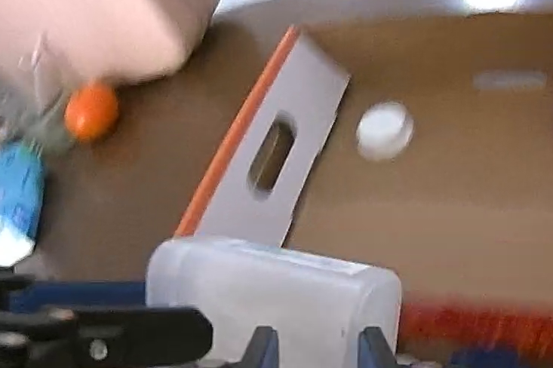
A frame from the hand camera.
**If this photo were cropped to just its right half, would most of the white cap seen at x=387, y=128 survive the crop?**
Yes

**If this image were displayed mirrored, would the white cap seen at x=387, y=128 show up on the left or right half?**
Left

